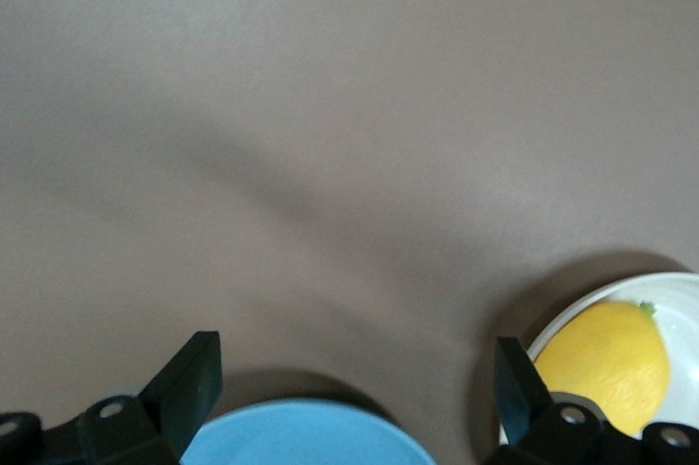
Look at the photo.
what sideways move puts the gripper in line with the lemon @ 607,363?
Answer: 127 mm right
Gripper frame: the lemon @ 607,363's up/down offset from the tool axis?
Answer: 41 mm down
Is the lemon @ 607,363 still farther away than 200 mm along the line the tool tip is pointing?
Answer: nope
